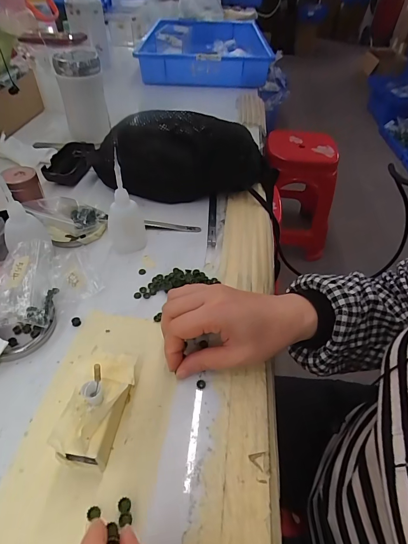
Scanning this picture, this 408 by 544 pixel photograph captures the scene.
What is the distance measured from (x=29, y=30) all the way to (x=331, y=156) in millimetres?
1123

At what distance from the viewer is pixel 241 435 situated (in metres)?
0.265

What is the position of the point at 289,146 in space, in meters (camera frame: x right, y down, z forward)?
(0.359, -0.529, 1.366)

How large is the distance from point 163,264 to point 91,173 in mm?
250

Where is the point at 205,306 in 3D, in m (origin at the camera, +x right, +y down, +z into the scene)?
(0.002, 0.029, 0.273)

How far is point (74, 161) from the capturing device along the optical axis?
557 millimetres

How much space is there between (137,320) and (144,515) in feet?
0.554

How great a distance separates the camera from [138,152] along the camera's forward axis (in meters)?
0.441

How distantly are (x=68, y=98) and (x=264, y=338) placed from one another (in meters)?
0.557

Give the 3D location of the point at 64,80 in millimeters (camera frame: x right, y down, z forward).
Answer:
(-232, -319, 538)

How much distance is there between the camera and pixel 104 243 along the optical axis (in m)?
0.411

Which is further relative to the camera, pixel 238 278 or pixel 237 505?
pixel 238 278

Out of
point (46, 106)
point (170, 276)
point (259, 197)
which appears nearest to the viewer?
point (170, 276)

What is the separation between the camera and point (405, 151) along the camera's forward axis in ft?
7.729

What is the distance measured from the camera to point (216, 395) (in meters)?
0.288

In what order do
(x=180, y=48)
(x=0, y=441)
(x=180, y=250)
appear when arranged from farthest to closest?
(x=180, y=48)
(x=180, y=250)
(x=0, y=441)

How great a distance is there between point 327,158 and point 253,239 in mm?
1092

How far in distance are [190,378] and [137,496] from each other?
9.6cm

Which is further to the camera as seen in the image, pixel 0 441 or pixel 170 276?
pixel 170 276

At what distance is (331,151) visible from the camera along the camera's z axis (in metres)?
1.369

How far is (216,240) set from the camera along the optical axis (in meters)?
0.426

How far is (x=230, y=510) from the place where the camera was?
0.230 metres
